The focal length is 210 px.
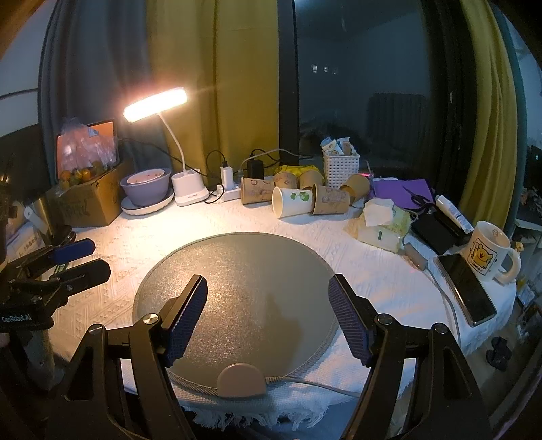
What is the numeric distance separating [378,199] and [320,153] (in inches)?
13.81

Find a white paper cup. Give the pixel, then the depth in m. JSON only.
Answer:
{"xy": [292, 202], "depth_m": 0.454}

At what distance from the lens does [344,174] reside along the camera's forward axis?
0.56 metres

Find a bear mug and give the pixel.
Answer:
(488, 252)

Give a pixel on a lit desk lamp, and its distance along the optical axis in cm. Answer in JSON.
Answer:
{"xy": [156, 105], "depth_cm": 36.5}

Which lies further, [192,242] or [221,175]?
[221,175]

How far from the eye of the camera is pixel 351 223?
17.54 inches

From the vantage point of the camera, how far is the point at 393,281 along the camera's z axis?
28.4 centimetres

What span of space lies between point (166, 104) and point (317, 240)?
448mm

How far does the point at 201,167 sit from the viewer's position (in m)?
0.60

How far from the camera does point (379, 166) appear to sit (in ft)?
2.65

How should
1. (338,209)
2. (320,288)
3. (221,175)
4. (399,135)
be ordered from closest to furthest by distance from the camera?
(320,288), (338,209), (221,175), (399,135)

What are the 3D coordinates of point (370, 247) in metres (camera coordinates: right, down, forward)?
(0.196, 0.050, 0.364)

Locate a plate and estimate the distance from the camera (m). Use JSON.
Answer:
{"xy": [148, 209], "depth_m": 0.501}

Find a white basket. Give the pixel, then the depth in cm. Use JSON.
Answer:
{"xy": [340, 168], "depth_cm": 55.2}

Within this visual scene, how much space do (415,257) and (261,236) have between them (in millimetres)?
301

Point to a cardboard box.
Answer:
(88, 200)

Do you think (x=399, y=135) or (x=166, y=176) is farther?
(x=399, y=135)

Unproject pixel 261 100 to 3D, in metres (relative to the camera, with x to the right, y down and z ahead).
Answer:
(-0.019, -0.341, 0.516)

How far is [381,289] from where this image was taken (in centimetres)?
27.5

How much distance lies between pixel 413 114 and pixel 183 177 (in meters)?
1.04

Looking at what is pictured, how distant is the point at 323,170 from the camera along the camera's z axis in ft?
2.13

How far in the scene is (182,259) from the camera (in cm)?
35.6
